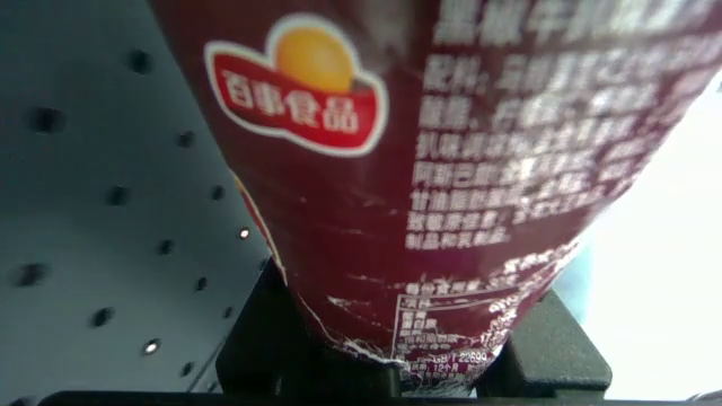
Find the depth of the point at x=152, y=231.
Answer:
10.1 cm or so.
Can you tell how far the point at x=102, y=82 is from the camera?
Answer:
I'd say 7.9 cm.
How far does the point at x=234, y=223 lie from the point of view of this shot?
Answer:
Roughly 13.1 cm from the viewpoint.
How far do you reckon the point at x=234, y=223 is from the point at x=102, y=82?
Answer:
approx 6.3 cm
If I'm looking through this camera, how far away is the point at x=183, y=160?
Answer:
Maybe 10.3 cm.
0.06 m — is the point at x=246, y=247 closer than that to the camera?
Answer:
Nope.
